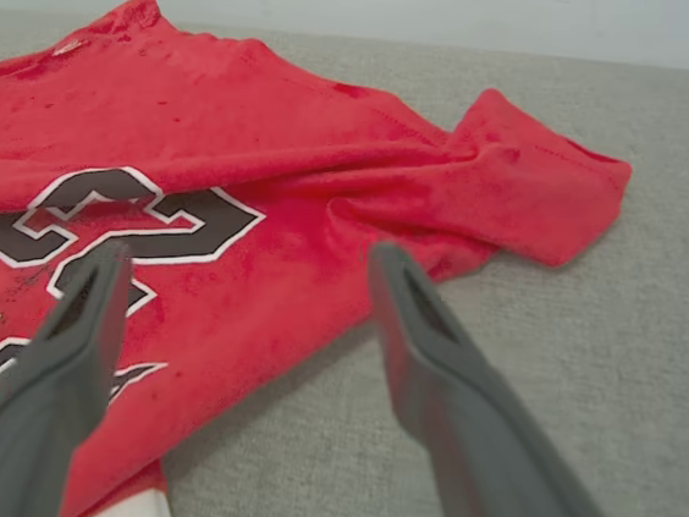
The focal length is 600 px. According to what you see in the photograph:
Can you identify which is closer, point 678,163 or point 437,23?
point 678,163

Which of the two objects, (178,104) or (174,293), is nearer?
(174,293)

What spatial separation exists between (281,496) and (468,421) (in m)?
0.116

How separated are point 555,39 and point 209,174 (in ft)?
1.345

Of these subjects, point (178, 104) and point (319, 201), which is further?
point (178, 104)

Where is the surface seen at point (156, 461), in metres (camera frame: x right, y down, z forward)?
(-0.055, 0.060, 0.171)

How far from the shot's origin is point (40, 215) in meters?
0.237

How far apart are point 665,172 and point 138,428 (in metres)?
0.259

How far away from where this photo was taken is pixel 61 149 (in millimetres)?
264

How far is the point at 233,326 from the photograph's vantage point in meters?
0.199

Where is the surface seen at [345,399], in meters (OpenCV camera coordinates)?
(0.000, 0.046, 0.199)

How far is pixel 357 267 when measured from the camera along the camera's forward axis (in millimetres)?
228

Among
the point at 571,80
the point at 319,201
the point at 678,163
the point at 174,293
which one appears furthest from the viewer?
the point at 571,80

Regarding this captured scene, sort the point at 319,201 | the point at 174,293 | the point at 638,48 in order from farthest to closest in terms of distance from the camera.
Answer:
the point at 638,48 > the point at 319,201 > the point at 174,293

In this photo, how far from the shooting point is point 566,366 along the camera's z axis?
0.715 feet

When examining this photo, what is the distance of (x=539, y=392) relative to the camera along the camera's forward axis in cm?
21.0

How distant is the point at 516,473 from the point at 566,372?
153mm

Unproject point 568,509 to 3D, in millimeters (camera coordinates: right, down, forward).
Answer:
(24, 27, 70)

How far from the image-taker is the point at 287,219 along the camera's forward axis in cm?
24.4

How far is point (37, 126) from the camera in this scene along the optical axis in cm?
27.8

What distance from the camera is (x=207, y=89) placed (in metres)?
0.316

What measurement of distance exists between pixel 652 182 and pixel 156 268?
0.732 feet
